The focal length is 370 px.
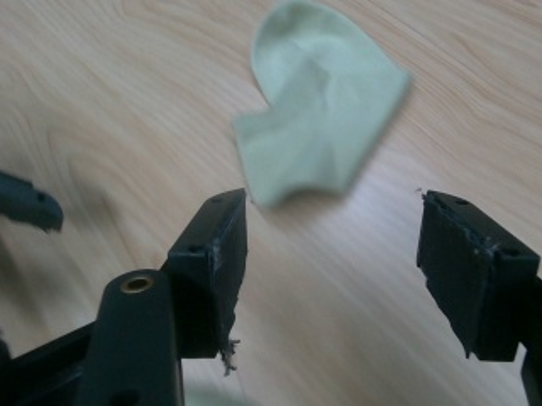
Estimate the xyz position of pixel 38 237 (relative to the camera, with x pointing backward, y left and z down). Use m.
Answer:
(-0.200, 0.121, 0.018)

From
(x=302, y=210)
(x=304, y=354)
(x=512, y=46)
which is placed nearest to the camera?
(x=304, y=354)

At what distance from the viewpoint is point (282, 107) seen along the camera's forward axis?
21.2 centimetres

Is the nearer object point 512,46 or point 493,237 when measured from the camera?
point 493,237

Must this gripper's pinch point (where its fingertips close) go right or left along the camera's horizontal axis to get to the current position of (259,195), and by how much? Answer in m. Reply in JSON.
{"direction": "left", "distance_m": 0.022}

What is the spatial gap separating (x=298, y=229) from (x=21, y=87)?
0.210 meters

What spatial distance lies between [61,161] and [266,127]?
0.396ft

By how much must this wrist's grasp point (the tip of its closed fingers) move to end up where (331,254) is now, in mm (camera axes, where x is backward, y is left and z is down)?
(-65, -12, 16)

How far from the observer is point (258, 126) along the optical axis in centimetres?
21.1

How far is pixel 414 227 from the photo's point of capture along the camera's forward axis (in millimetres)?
176

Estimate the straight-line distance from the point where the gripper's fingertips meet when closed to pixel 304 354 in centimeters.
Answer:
7.5

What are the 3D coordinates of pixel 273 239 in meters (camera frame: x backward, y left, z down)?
(-0.184, -0.002, 0.018)

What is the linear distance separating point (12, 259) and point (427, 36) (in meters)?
0.272

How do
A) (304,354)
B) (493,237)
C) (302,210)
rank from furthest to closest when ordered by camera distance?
(302,210), (304,354), (493,237)

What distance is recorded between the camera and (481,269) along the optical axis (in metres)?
0.070

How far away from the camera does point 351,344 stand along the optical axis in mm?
158

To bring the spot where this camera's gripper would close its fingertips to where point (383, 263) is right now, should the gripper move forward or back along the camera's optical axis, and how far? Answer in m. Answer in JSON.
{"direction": "forward", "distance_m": 0.060}

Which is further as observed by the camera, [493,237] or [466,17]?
[466,17]

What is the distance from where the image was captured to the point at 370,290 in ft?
0.547

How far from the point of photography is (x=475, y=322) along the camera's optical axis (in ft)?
0.239

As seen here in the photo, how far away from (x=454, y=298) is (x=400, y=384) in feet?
0.284

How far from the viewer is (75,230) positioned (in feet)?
0.655

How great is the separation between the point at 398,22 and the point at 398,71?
5.6cm

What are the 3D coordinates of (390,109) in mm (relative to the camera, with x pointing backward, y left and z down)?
(-196, -65, -51)

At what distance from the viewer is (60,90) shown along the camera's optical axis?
9.71 inches

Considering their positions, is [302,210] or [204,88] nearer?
[302,210]

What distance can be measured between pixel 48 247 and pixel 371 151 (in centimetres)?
17.7
